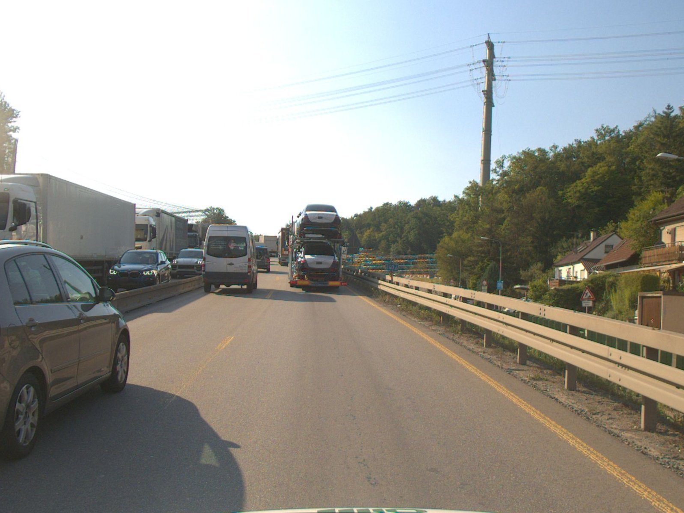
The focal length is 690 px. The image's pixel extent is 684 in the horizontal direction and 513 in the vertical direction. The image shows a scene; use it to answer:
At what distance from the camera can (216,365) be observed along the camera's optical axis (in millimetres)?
9526

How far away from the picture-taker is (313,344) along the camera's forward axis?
11.8 meters

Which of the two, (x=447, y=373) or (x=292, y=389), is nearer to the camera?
(x=292, y=389)

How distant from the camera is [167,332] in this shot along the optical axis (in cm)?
1348

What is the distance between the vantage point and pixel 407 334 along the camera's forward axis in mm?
13572

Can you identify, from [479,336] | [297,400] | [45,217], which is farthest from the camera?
[45,217]

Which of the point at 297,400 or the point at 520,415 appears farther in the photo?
the point at 297,400

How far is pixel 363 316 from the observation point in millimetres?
17847

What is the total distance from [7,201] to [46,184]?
2761mm

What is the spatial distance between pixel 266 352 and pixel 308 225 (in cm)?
1933

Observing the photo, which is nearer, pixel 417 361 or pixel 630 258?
pixel 417 361

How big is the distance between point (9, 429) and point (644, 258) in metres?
47.4

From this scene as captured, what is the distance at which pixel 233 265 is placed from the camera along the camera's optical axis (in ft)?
86.9

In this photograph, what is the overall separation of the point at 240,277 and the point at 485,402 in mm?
19965

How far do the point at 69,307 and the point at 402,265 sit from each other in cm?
1901

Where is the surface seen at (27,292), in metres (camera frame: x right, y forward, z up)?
(-2.43, 5.30, -0.26)

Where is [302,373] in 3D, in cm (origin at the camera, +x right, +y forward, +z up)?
(-52, 900, -145)

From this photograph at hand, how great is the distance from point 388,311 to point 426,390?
11.7 m

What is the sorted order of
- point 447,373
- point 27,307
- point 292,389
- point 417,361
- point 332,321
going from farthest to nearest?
point 332,321, point 417,361, point 447,373, point 292,389, point 27,307

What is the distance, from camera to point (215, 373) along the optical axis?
29.1 feet

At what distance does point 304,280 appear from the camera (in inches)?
1186

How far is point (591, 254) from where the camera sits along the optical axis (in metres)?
74.0

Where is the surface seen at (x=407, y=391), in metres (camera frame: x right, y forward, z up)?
(0.74, 7.89, -1.46)
